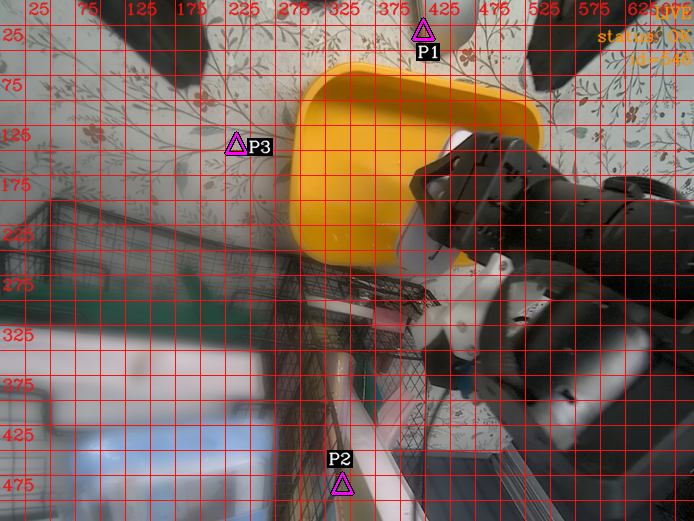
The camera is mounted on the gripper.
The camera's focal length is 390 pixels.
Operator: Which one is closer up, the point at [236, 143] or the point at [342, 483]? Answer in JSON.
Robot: {"answer": "point at [342, 483]"}
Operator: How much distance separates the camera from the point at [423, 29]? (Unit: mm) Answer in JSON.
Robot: {"answer_mm": 358}
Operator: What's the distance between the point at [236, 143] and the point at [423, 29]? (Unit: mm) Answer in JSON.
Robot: {"answer_mm": 195}
